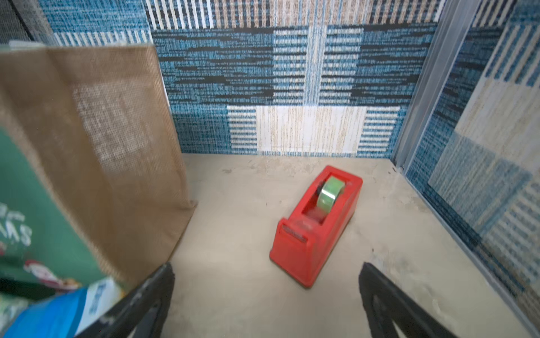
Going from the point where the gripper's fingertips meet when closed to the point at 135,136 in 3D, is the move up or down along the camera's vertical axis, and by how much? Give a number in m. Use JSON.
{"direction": "up", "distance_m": 0.084}

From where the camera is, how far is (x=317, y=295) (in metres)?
0.218

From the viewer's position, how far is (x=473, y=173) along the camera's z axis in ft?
0.989

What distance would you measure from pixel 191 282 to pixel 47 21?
1.879 ft

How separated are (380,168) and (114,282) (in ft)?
1.505

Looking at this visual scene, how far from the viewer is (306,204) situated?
252 mm

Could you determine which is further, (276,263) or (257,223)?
(257,223)

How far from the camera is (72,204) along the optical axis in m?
0.139

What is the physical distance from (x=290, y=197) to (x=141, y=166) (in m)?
0.234

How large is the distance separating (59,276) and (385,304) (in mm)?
287

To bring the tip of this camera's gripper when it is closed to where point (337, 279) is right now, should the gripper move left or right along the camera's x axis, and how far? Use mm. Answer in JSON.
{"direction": "right", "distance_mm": 86}

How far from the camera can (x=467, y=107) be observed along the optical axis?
0.311 m

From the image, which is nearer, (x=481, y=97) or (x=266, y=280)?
(x=266, y=280)

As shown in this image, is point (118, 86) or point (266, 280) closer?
point (118, 86)

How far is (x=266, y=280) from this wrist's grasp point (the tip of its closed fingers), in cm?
15.8

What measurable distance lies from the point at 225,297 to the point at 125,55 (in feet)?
0.878

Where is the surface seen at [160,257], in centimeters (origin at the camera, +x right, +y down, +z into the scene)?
(-14.0, 11.0, 25.0)

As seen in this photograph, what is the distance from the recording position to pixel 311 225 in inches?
9.03

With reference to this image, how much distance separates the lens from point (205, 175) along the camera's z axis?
0.406m

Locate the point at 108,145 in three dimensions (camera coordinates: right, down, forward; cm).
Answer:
(-17.0, -2.2, 20.4)

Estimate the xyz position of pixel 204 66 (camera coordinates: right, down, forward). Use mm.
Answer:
(-136, -206, 416)

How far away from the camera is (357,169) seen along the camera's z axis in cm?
41.5

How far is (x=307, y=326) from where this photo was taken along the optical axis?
7.69 inches

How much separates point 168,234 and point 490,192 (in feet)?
1.554

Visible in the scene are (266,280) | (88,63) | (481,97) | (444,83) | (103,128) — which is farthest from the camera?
(444,83)

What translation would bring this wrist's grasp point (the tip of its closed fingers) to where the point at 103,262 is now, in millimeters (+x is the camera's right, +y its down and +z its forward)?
(-139, 24, 65)

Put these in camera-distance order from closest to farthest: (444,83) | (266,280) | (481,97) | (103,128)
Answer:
(103,128) < (266,280) < (481,97) < (444,83)
